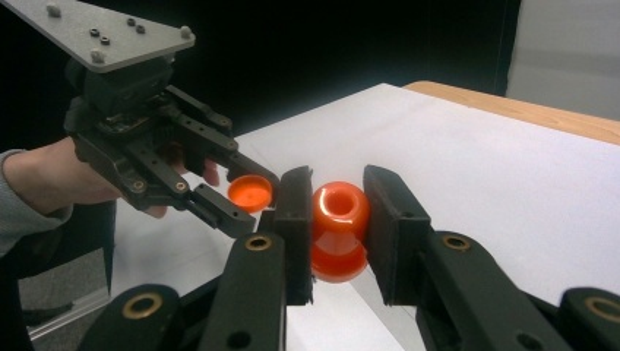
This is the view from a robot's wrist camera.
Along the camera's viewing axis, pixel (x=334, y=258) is 93 mm out.
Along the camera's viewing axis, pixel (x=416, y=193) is 321 mm out.
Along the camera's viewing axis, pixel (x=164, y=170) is 186 mm out.
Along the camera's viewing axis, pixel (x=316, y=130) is 492 mm out.
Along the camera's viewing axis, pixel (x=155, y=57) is 170 mm out.
